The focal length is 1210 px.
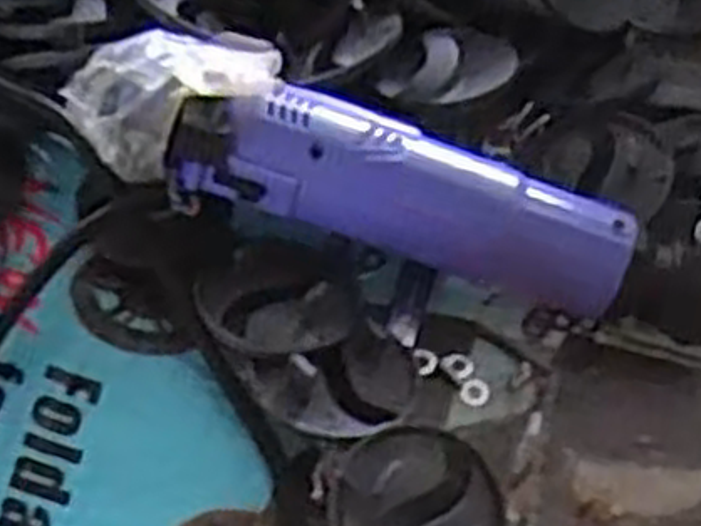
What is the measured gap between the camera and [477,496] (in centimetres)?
38.7

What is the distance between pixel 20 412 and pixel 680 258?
233mm

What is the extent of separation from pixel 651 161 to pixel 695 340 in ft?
0.236

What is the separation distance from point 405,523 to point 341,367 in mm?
58

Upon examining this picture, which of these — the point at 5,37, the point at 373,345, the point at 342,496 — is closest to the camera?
the point at 342,496

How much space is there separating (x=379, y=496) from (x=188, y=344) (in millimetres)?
94

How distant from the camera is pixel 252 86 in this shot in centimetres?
41.0

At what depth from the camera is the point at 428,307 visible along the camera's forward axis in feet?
1.455

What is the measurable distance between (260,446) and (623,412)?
0.421ft

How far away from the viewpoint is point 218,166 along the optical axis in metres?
0.412

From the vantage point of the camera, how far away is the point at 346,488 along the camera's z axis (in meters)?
0.377

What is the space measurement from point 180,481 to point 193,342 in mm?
53

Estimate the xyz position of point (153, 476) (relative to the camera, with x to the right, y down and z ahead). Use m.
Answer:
(-0.065, 0.071, 0.394)

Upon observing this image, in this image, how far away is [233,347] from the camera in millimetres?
409

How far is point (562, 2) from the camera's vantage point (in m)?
0.491

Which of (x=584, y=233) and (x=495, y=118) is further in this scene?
(x=495, y=118)

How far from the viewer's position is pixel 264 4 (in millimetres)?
495

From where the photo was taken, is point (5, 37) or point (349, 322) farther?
point (5, 37)

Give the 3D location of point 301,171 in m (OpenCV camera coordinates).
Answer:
(-0.017, -0.031, 0.413)

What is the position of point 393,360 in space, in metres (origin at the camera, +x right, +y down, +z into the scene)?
(0.015, 0.034, 0.414)

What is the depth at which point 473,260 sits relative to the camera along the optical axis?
0.433m

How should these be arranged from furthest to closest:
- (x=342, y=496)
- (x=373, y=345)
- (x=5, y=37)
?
1. (x=5, y=37)
2. (x=373, y=345)
3. (x=342, y=496)
